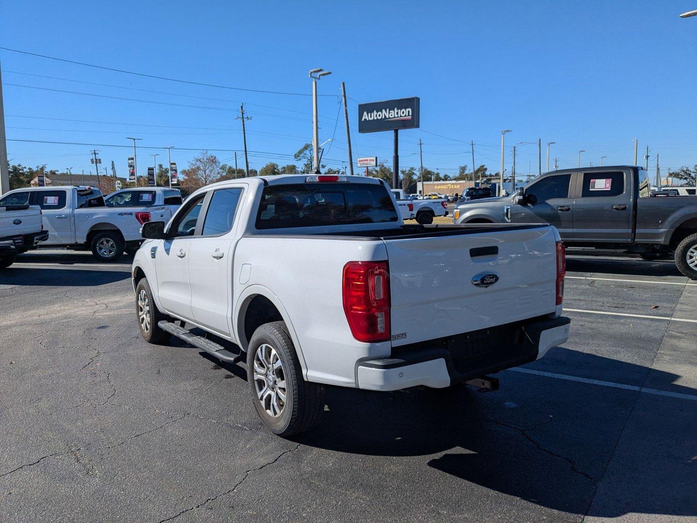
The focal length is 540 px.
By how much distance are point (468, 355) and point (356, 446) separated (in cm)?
103

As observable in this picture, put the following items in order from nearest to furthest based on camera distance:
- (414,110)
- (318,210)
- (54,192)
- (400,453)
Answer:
(400,453)
(318,210)
(54,192)
(414,110)

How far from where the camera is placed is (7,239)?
1220 cm

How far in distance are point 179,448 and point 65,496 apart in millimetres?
785

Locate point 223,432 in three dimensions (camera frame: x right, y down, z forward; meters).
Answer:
(-0.94, 1.29, 4.11)

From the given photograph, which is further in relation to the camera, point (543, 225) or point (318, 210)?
point (318, 210)

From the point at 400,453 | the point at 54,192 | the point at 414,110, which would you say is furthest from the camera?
the point at 414,110

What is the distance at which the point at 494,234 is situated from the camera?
368 cm

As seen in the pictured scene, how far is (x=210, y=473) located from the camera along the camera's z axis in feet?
11.5

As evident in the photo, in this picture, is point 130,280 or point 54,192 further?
point 54,192

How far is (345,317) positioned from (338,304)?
9 cm

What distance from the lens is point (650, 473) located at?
3.42 metres

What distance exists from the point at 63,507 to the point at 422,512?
2.07 m

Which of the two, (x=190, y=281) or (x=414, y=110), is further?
(x=414, y=110)

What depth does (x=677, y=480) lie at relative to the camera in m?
3.32

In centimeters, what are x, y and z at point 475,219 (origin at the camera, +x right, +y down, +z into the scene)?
(294, -99, 1266)

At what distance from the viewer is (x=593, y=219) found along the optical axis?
36.2 feet

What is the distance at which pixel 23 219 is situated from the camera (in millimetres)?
12422

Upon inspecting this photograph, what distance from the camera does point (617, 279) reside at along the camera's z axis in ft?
34.6

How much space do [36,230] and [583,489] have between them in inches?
516

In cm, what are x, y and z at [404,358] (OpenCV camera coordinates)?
(34, 58, 326)

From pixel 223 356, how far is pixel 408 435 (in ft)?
5.40

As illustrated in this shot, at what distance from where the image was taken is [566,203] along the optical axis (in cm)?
1139
